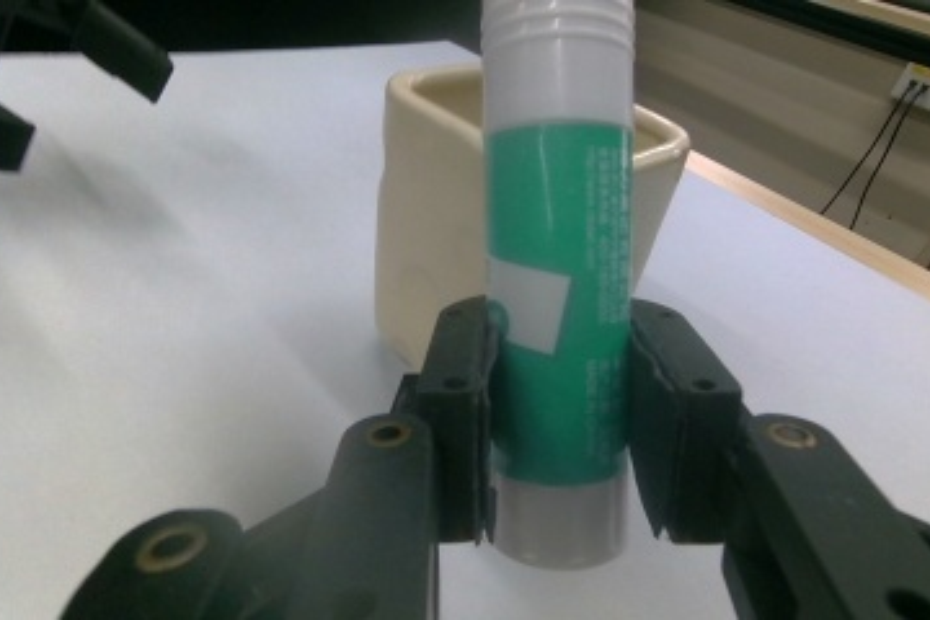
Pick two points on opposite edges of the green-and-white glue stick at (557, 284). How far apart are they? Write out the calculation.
Real size ~ 2.3 cm
Opposite edges: (489, 284), (629, 284)
Size in the image = 629 - 489 = 140 px
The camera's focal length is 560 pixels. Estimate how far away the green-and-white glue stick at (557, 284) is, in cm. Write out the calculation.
Distance = focal length * real size / size in the image = 560 * 2.3 / 140 = 9.2 cm
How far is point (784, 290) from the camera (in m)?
0.330
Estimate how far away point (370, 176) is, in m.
0.343
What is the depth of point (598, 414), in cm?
9.1
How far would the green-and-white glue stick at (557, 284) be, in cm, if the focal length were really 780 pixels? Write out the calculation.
Distance = focal length * real size / size in the image = 780 * 2.3 / 140 = 12.8 cm
